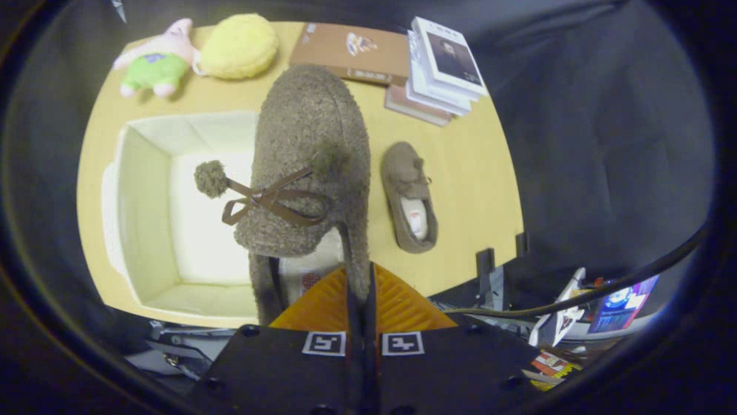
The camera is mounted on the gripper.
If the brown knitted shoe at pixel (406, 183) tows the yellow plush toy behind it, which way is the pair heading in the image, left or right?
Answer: Right
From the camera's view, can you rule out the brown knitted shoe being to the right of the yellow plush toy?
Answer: No
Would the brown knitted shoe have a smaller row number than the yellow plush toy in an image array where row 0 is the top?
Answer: No
